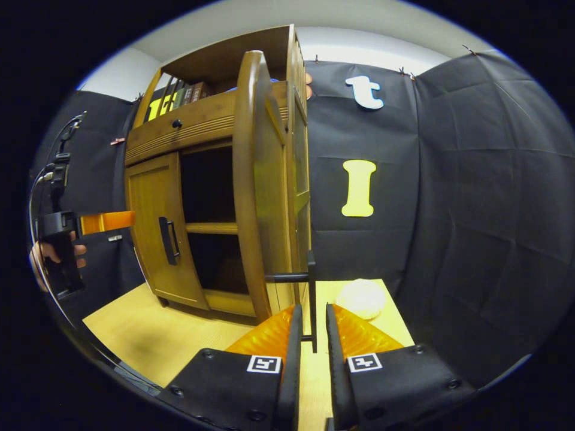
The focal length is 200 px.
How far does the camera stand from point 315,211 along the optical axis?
93.4 centimetres

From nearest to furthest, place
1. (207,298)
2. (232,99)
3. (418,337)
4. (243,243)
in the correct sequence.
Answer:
(243,243), (232,99), (207,298), (418,337)

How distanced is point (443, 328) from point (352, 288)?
644 mm

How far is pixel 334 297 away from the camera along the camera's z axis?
0.672 m

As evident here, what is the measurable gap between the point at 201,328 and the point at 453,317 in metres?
1.057

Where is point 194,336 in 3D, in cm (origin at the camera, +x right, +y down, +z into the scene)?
(-32.3, 43.8, 45.8)

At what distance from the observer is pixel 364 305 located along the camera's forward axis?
0.491 m

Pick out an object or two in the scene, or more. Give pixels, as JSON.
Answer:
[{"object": "wooden table", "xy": [165, 335]}]

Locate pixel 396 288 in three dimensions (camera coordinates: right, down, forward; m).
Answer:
(0.677, 0.531, 0.992)

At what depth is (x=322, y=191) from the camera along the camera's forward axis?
912 mm

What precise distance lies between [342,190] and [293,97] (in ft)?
2.038

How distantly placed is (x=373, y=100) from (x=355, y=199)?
0.645 meters

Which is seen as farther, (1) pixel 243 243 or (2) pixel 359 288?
(2) pixel 359 288

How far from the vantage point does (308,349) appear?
0.407 meters

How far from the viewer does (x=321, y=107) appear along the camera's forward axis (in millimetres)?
833

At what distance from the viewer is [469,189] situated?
51.8cm

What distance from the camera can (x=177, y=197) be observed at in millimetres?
436

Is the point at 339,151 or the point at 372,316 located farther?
the point at 339,151
